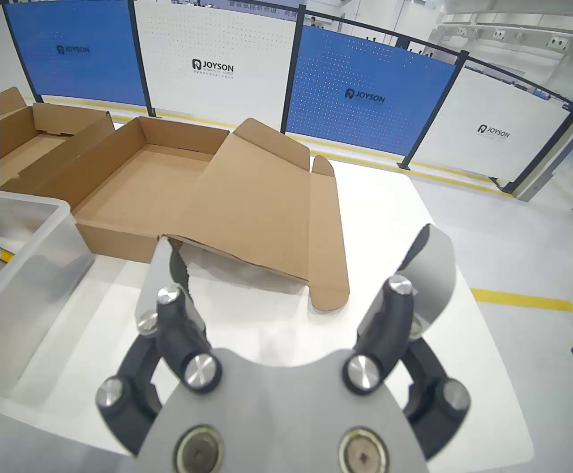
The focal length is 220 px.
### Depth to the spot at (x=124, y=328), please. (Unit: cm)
Estimated at 24.2 cm.

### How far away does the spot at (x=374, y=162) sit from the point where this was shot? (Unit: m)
Maybe 2.363 m.

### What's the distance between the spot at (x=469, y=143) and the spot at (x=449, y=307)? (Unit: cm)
They're about 274.7 cm apart.

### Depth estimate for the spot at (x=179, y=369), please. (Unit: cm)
6.2 cm from the camera.

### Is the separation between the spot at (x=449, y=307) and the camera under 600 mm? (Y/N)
Y

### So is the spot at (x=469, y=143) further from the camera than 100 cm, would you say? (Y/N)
Y

